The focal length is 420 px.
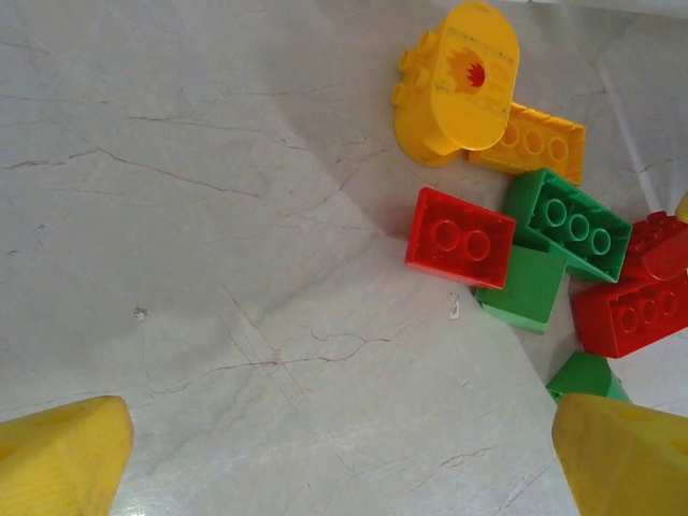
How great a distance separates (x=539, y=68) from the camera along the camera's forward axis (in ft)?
0.736

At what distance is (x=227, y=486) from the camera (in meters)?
0.162

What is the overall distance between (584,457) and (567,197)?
0.151 meters

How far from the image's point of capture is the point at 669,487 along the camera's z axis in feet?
0.207

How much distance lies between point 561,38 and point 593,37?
0.084 feet

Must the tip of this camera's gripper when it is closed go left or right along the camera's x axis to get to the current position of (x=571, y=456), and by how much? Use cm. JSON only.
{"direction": "right", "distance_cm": 4.8}

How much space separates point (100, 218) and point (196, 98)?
0.058 m

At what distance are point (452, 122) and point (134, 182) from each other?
0.404 feet

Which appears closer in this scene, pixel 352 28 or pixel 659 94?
pixel 352 28

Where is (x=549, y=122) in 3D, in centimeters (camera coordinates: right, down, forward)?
(10.8, -7.0, 21.2)

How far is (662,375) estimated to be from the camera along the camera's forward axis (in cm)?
25.2

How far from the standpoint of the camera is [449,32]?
16.7 centimetres

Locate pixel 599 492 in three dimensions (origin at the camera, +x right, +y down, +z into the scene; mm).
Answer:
(49, 44, 79)

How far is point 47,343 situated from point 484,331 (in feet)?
0.600

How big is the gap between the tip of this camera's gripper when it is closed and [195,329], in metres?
0.087

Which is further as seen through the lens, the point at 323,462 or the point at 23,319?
the point at 323,462

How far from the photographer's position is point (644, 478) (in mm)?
68

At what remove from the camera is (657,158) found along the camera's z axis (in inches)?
10.08

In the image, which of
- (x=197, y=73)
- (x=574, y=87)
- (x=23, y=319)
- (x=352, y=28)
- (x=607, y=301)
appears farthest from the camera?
(x=574, y=87)

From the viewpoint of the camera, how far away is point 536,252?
0.622 ft

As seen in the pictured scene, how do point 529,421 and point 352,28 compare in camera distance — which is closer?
point 352,28

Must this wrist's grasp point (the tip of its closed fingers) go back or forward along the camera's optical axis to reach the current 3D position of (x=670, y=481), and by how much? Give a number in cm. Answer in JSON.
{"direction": "back", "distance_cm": 3.0}

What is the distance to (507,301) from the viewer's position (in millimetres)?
189

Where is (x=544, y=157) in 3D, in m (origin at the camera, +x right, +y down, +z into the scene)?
(0.103, -0.051, 0.209)

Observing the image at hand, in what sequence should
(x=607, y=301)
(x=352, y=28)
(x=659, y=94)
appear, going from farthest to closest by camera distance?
(x=659, y=94) > (x=607, y=301) > (x=352, y=28)

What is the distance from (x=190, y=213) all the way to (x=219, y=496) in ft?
0.359

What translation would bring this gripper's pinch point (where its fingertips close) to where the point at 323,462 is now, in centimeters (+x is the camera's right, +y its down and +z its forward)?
(-0.7, 5.0, 8.3)
